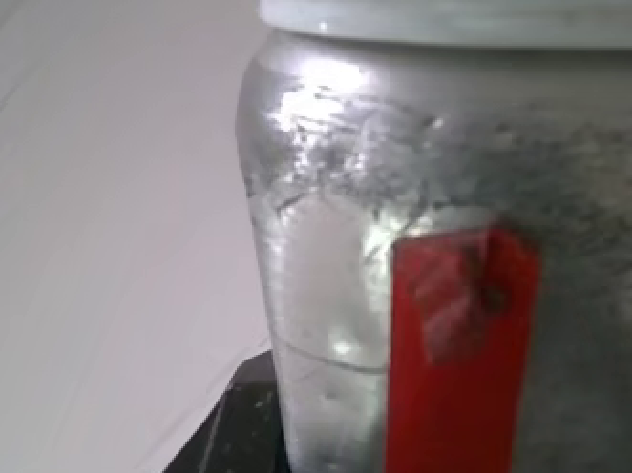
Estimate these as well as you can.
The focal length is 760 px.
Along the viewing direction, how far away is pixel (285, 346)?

63 millimeters

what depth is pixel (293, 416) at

65 millimeters

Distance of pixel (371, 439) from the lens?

59 millimeters

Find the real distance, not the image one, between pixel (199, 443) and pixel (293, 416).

11 millimeters

